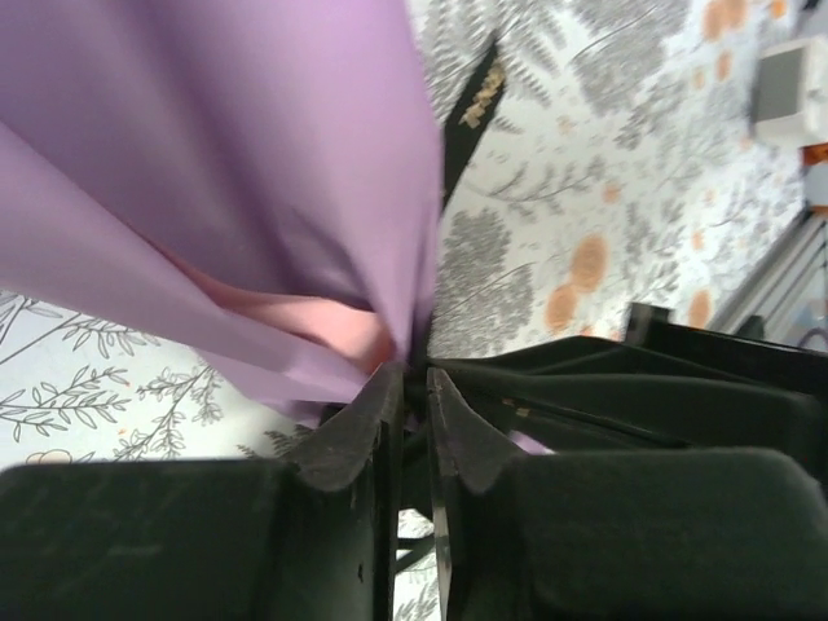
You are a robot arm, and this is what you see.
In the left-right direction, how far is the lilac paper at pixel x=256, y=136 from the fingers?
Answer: Left by 5.3 centimeters.
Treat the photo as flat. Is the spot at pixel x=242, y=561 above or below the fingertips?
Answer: Below.
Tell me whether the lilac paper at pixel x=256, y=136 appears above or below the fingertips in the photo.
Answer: Above.
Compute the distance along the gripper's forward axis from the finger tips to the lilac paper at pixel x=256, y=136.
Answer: 7.1 centimeters.
